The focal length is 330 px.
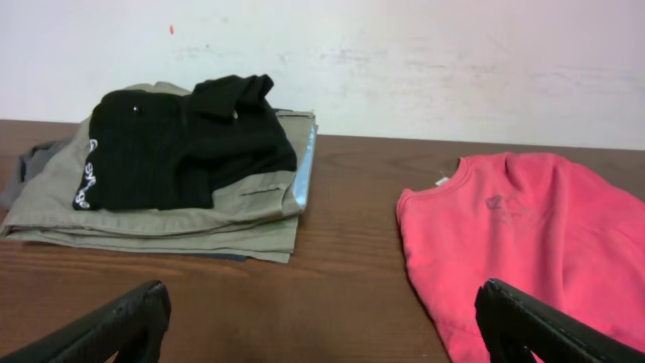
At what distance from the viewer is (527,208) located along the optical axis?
1.440 feet

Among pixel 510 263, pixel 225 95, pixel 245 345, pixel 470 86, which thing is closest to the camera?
pixel 245 345

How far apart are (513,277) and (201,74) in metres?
0.521

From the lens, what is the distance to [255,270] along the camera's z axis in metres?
0.319

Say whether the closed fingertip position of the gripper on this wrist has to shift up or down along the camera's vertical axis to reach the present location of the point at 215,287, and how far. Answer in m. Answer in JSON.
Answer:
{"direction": "down", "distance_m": 0.063}

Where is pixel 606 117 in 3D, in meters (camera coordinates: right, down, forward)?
(0.536, -0.123, 0.617)

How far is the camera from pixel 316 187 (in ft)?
1.489

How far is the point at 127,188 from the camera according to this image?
0.315 metres

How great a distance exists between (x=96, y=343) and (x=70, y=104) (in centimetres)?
64.1

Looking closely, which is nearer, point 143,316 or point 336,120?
point 143,316

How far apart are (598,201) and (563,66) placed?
0.252 meters

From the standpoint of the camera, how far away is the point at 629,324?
11.72 inches

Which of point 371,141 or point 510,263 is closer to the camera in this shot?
point 510,263

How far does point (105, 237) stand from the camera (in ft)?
1.062

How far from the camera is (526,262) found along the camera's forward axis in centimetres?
35.1

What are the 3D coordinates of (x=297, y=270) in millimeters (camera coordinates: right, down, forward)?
(-27, 87, 323)

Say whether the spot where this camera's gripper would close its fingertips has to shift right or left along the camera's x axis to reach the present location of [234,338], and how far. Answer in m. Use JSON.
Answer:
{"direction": "left", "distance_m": 0.071}

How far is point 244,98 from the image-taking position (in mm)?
388

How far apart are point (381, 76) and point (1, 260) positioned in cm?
53.3

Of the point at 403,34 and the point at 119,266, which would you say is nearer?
the point at 119,266

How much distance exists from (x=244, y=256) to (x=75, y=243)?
0.554ft

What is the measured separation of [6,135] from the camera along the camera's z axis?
51.4 cm

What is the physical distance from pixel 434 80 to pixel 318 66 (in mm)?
201

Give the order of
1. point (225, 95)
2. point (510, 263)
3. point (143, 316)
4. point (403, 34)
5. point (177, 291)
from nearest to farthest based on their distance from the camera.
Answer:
point (143, 316) < point (177, 291) < point (510, 263) < point (225, 95) < point (403, 34)

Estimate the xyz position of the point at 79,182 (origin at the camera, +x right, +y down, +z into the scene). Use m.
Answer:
(-0.252, 0.000, 0.333)

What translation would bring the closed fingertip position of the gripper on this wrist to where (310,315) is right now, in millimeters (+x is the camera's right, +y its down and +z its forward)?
(-11, 81, 186)

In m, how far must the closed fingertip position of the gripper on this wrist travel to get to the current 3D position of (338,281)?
0.228
